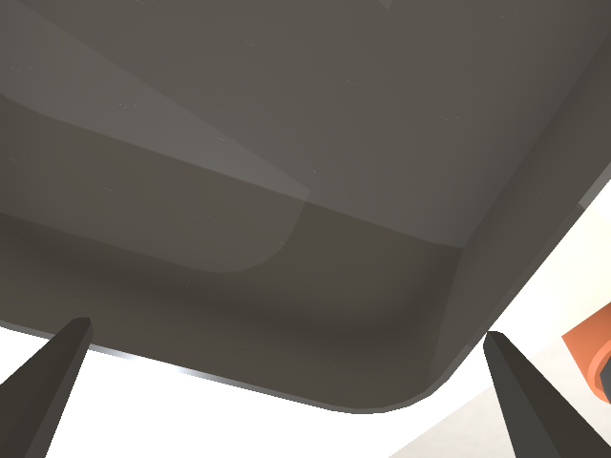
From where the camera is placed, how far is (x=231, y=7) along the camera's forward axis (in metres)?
0.218

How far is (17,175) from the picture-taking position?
26.7cm

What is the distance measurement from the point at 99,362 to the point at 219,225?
15.3cm

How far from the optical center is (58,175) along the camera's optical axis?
0.873 feet

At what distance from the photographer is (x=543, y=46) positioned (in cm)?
22.5

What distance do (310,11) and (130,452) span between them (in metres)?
0.373

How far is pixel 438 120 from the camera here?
24.5 cm

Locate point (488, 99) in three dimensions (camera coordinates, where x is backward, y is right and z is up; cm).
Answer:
(-23.9, 8.8, 6.2)

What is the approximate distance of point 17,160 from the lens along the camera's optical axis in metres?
0.262

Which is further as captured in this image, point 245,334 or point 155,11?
point 245,334

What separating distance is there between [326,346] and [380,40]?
7.37 inches

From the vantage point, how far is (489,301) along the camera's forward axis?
0.246 m

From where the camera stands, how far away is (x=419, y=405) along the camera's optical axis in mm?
372

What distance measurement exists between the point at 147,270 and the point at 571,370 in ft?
5.854

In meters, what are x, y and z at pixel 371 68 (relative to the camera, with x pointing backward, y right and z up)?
(-0.232, 0.031, 0.075)

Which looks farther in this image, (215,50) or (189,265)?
(189,265)

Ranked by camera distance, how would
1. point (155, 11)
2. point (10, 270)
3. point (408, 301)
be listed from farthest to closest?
1. point (408, 301)
2. point (10, 270)
3. point (155, 11)

